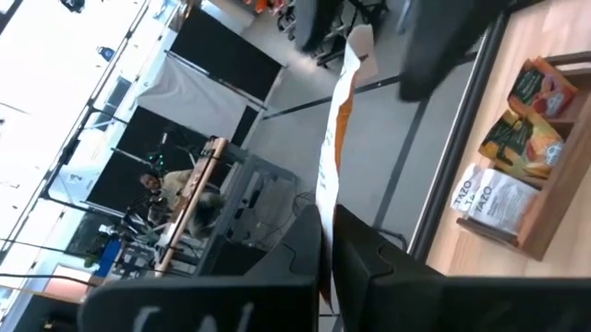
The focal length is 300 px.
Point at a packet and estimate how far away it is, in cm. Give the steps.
Position in the image: (522, 144)
Edge pixels: (507, 173), (540, 116)
Apparent span = sqrt((540 - 507)^2 + (173 - 116)^2) = 66 px
Physical span: about 7.4 cm
Depth = focal length * physical span / apparent span = 300 * 7.4 / 66 = 33.6 cm
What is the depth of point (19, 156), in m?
3.77
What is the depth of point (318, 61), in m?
3.63
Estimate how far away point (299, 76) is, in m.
4.51
